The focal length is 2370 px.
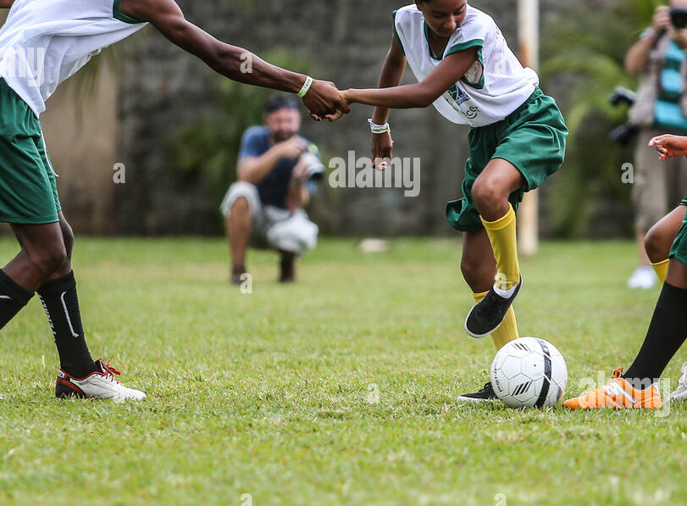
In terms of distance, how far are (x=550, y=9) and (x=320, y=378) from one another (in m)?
19.1

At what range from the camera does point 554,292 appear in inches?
637

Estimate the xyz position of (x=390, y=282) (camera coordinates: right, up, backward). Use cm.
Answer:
(35, -22, -1778)

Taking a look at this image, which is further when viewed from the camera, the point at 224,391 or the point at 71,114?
the point at 71,114

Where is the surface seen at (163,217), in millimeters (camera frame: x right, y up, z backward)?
(-2102, 417, -27777)

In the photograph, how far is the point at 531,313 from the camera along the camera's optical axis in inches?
544

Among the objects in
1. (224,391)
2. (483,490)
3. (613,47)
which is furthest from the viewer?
(613,47)

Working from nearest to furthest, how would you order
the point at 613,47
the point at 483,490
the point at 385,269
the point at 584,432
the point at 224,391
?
1. the point at 483,490
2. the point at 584,432
3. the point at 224,391
4. the point at 385,269
5. the point at 613,47

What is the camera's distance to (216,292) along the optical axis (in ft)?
52.9

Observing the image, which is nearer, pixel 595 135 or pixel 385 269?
pixel 385 269

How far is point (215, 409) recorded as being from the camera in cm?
785

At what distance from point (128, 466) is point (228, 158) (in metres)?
20.2

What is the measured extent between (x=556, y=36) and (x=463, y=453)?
68.5ft

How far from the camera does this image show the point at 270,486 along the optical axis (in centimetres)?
571

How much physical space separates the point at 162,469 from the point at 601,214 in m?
22.0

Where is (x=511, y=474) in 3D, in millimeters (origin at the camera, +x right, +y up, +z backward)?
(420, -554, -5946)

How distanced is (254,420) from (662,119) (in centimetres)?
940

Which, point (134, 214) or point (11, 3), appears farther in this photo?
point (134, 214)

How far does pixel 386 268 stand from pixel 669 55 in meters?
4.60

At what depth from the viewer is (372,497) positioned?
5.49m

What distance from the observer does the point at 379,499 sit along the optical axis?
17.9 ft

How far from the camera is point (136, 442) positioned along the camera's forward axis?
676 cm

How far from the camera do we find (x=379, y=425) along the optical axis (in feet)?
23.8
